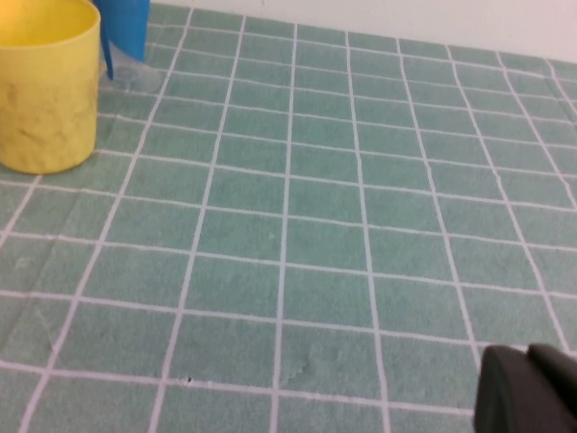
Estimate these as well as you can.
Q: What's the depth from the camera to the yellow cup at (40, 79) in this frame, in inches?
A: ~12 in.
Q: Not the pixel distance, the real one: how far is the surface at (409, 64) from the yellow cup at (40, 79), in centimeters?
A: ~35 cm.
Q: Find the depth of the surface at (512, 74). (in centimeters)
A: ~56 cm.
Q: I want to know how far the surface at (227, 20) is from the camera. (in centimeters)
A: ~56 cm.
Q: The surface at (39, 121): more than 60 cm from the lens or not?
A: Nope.
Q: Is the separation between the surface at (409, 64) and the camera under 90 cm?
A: Yep.
